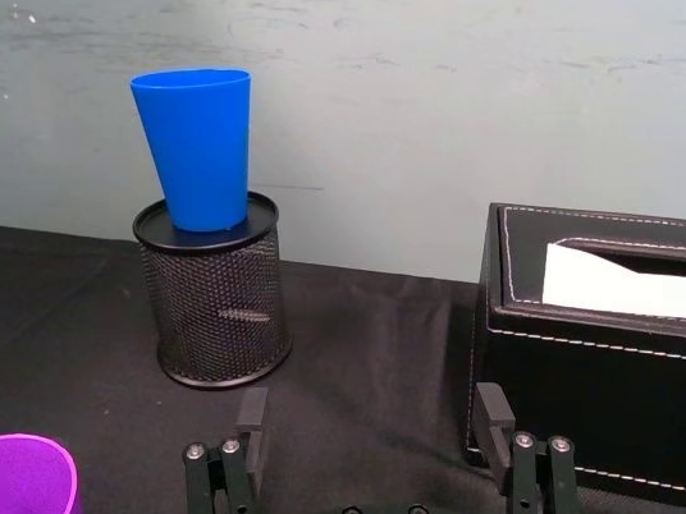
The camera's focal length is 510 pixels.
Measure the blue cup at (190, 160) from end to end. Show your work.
Physical span ≈ 9.5 cm
Endpoints: (190, 69), (190, 230)
Span in pixels = 230 - 69 = 161 px
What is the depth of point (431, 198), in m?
0.715
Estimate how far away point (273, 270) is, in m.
0.298
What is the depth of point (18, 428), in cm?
27.8
